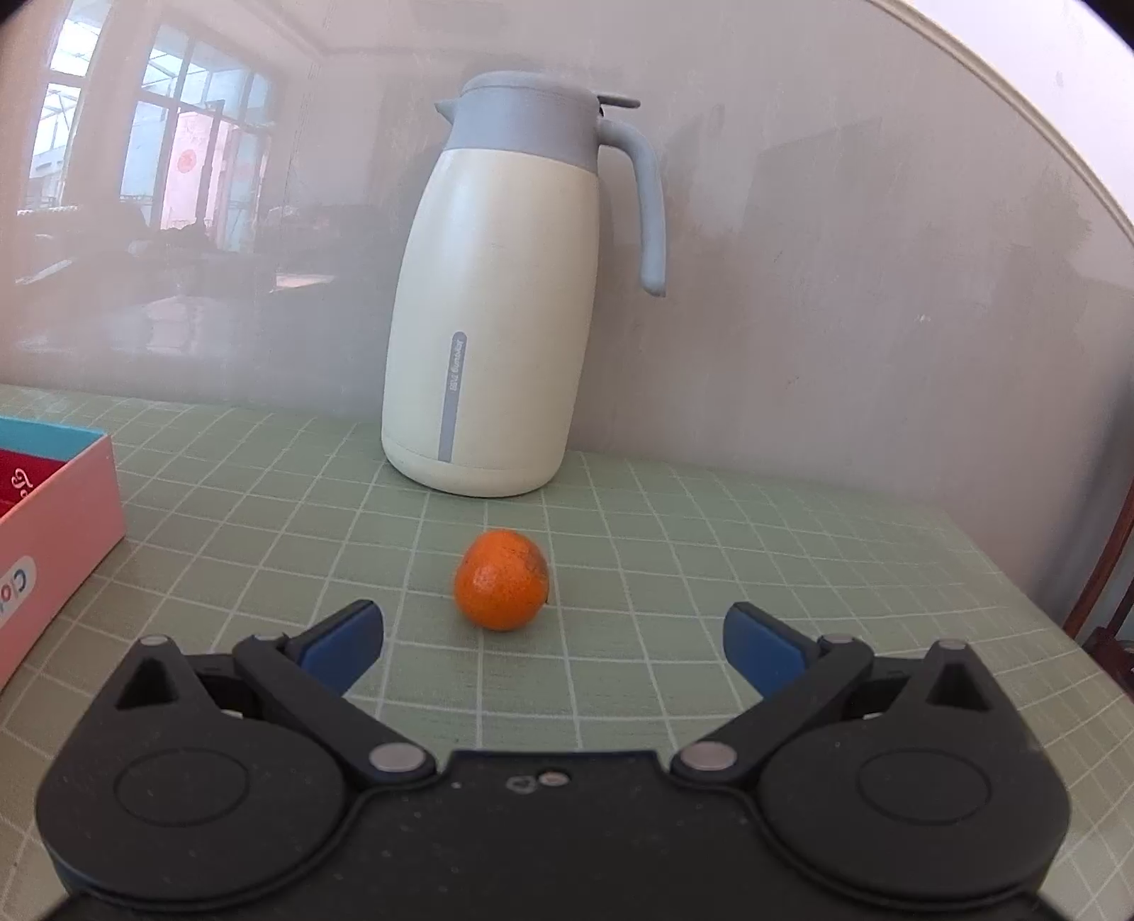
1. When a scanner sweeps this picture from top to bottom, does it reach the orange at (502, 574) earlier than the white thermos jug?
no
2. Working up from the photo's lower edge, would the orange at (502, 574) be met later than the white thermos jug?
no
